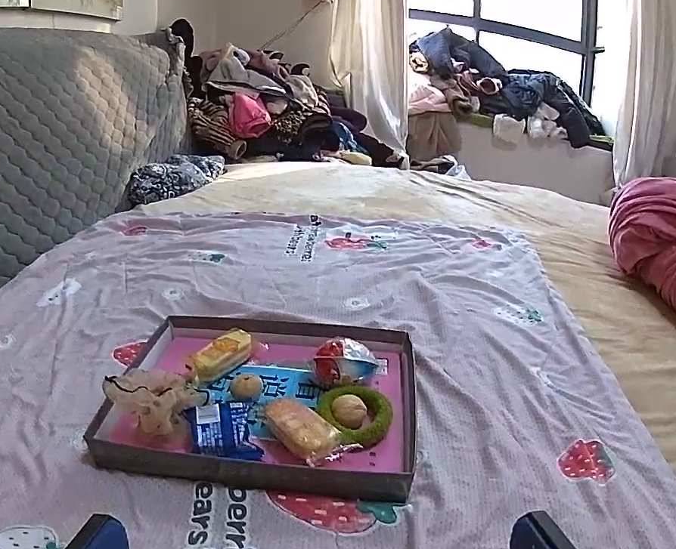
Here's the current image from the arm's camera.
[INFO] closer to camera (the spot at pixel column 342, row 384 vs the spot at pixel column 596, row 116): spot at pixel column 342, row 384
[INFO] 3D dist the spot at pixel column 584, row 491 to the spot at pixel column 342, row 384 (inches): 10.5
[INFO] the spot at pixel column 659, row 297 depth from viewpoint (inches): 31.9
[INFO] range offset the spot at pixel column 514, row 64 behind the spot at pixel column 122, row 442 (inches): 106.8
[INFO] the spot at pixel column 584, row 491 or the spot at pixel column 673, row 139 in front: spot at pixel column 584, row 491
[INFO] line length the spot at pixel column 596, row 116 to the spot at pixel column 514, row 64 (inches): 28.1
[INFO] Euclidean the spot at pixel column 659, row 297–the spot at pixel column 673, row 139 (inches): 100.9
